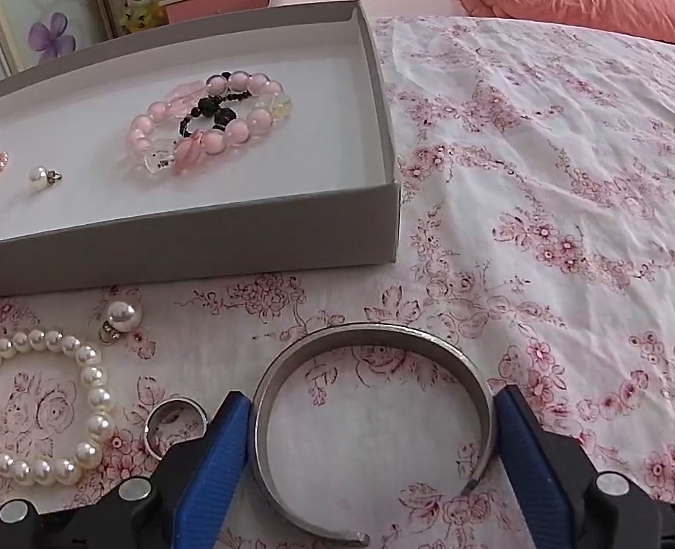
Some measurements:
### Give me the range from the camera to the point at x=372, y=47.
Depth: 20.5 centimeters.

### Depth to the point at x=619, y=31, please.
Roughly 81.2 centimeters from the viewpoint.

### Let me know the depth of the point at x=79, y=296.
15.9 centimeters.

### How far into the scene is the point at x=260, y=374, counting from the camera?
Looks like 13.4 centimeters.

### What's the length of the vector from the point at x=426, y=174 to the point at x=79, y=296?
Just about 15.2 centimeters.

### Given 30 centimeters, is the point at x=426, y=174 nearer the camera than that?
yep

